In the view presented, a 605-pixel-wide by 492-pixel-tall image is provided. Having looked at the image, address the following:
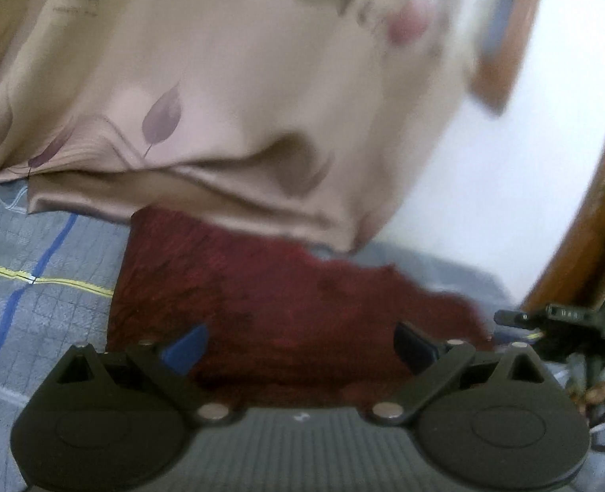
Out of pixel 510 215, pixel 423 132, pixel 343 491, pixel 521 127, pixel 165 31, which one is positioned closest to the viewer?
pixel 343 491

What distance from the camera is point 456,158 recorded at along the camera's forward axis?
464 mm

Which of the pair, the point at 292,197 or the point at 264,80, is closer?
the point at 264,80

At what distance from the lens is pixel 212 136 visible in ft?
1.197

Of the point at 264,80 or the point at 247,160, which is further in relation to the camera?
the point at 247,160

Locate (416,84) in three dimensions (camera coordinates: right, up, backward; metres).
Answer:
(0.168, 0.239, -0.367)

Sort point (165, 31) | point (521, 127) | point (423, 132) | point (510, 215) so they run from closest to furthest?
point (165, 31) < point (423, 132) < point (521, 127) < point (510, 215)

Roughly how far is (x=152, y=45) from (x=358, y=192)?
0.377 meters

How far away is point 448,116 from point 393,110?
0.092m

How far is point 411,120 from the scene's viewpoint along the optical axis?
1.257 ft

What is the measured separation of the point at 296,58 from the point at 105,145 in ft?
0.869

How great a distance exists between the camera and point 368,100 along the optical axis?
0.383 m

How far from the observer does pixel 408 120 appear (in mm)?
386

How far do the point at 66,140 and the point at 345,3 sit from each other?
388mm

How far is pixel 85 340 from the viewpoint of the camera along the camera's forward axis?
0.155 meters

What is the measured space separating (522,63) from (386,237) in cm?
45.9

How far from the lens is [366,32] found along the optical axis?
0.887 feet

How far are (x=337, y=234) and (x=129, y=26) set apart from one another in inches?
17.05

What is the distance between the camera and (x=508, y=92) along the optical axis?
39.5 cm

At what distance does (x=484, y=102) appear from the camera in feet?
1.352

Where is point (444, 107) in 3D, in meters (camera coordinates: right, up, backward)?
(0.216, 0.212, -0.378)

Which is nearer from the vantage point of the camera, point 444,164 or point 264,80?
point 264,80

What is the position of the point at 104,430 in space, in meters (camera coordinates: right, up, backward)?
(-0.044, -0.040, -0.045)
